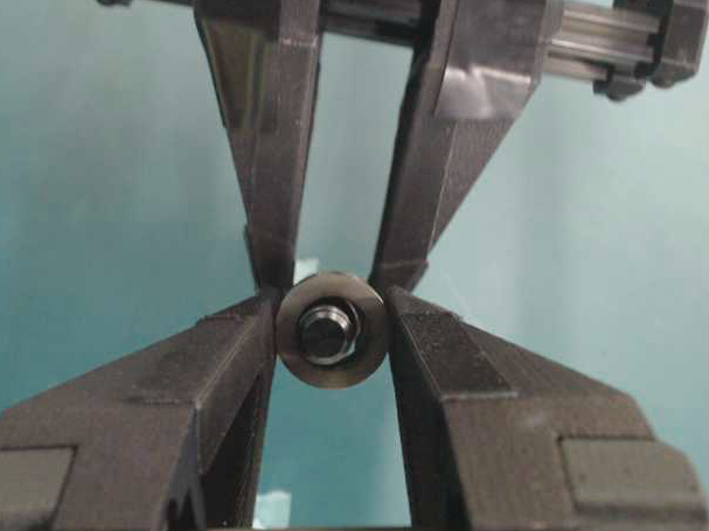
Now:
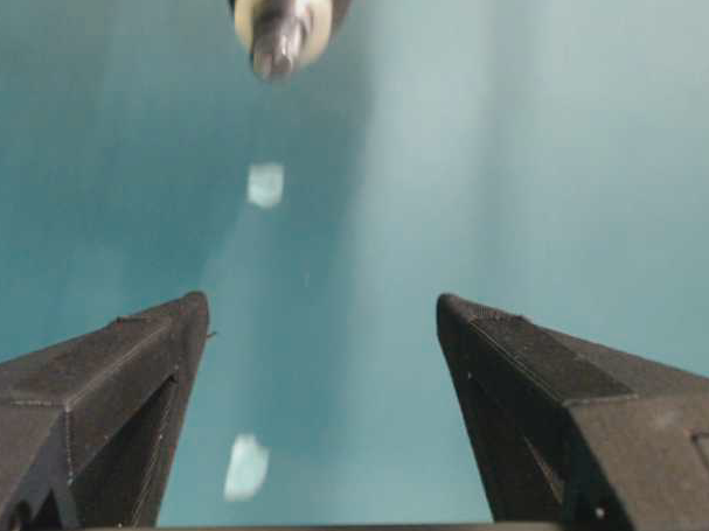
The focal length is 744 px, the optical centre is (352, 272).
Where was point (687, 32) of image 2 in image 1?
out of view
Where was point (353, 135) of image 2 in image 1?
[358, 460]
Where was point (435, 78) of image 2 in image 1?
hidden
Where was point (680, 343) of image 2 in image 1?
out of view
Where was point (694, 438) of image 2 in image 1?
on the gripper
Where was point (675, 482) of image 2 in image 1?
on the gripper
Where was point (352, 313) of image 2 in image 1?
out of view
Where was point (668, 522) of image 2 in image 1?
on the gripper
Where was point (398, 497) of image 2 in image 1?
out of view
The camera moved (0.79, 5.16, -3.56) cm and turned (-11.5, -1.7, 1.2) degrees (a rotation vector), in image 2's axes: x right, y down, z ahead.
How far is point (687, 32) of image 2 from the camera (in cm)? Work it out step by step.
Same point in image 1: out of view, so can't triangulate
Depth by eye ≈ 26.4 cm
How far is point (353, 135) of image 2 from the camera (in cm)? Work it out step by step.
Same point in image 1: (358, 460)
Lens distortion: small
With the camera's turn undone = (358, 460) rotated by (11.5, 1.7, -1.2) degrees = (382, 307)
Shift in y = 307 - 135 = 172 px
Pixels from centre = 307 - 272 = 35 px
Depth = (focal length · move down - pixels from centre · move ahead) / shift = (744 · 5.16 - 35 · (-3.56)) / 172 = (3839.04 - (-124.6)) / 172 = 3963.64 / 172 = 23.0 cm
